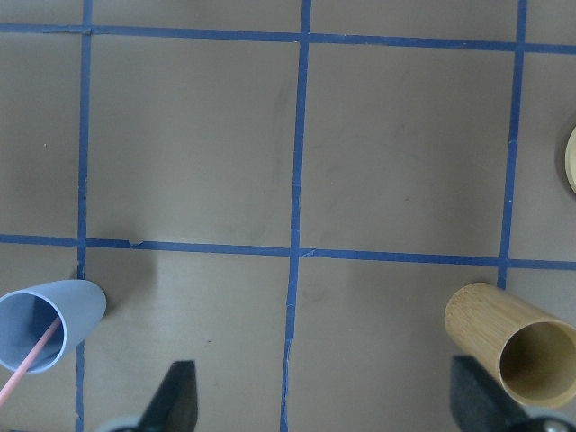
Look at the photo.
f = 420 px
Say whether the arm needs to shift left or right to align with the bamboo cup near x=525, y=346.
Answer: In this image, the bamboo cup near x=525, y=346 sits on the gripper's right.
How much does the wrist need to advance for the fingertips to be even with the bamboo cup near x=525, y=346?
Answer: Along the tool axis, the bamboo cup near x=525, y=346 sits beyond the tool tip by 26.8 cm.
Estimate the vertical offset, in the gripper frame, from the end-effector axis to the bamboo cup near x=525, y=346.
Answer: The gripper's vertical error to the bamboo cup near x=525, y=346, expressed in its own frame, is 10.4 cm down.
